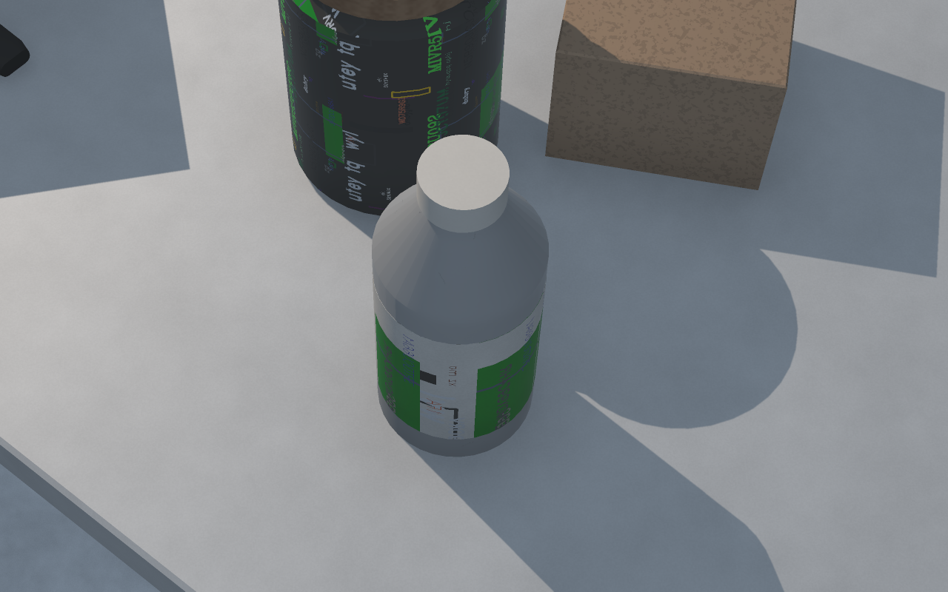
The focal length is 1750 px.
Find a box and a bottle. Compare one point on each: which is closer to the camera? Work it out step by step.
Box: pixel (672, 86), depth ≈ 69.2 cm
Bottle: pixel (458, 301), depth ≈ 58.2 cm
Compare the depths: 58.2 < 69.2
Closer to the camera: bottle
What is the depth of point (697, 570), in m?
0.649
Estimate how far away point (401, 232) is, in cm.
58.5
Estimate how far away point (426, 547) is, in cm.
65.1
